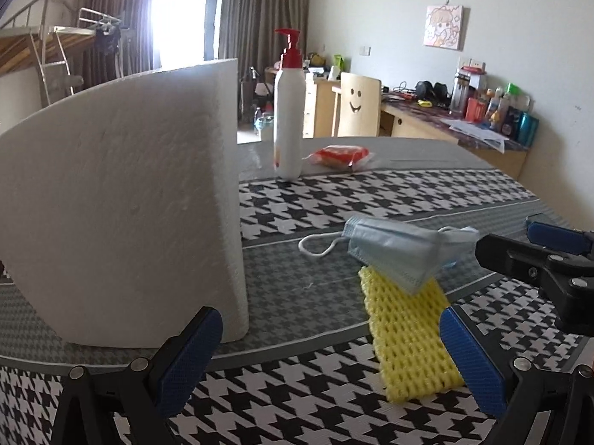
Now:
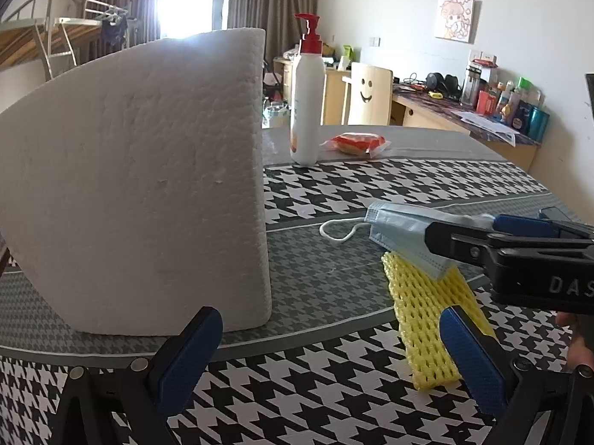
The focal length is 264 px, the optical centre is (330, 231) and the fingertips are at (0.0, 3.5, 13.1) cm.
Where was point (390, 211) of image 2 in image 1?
[366, 226]
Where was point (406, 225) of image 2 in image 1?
[381, 240]
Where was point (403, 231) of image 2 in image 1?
[379, 245]
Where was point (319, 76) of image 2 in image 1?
[300, 91]
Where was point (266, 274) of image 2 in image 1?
[240, 291]
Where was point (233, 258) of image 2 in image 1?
[203, 278]
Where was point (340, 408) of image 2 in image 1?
[314, 419]
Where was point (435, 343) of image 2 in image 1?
[409, 357]
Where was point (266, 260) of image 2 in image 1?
[240, 278]
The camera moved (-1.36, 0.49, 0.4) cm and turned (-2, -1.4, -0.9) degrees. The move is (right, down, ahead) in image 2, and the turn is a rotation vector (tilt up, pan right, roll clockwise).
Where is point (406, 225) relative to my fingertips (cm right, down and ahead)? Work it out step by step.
In image 1: (381, 240)
Lens distortion: too large to triangulate
Depth by eye ≈ 18.7 cm
Right of the camera ≈ 5.6 cm
Down from the camera ≈ -0.4 cm
From the fingertips = (right, down, depth) - fingertips = (5.6, -0.4, 18.7) - (0.0, 3.5, 13.1) = (5.6, -3.9, 5.6) cm
Would the fingertips close on that exact spot? no
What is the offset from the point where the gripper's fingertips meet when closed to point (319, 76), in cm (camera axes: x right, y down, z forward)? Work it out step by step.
In image 1: (300, 91)
Lens distortion: too large to triangulate
Depth by eye ≈ 26.8 cm
Right of the camera ≈ -1.3 cm
Down from the camera ≈ -17.9 cm
From the fingertips = (right, down, depth) - fingertips = (-1.3, -17.9, 26.8) - (0.0, 3.5, 13.1) = (-1.3, -21.4, 13.7) cm
Would the fingertips close on that exact spot? no
